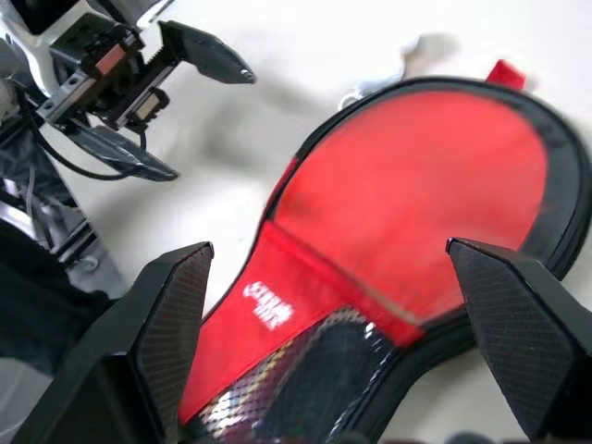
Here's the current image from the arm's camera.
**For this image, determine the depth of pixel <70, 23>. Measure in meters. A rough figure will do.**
About 0.21 m

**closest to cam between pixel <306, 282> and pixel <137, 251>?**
Pixel <306, 282>

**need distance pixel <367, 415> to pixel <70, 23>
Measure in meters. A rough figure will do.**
About 0.27 m

